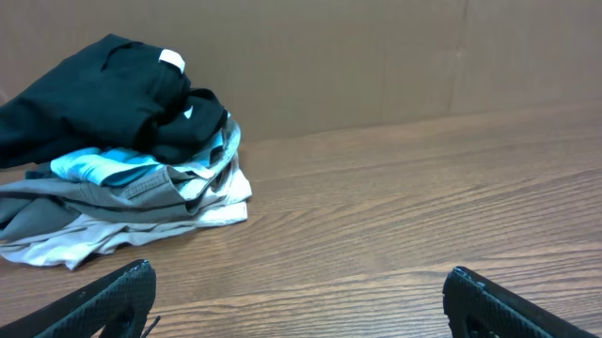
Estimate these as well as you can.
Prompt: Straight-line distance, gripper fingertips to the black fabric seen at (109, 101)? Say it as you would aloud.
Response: Thirty-three centimetres

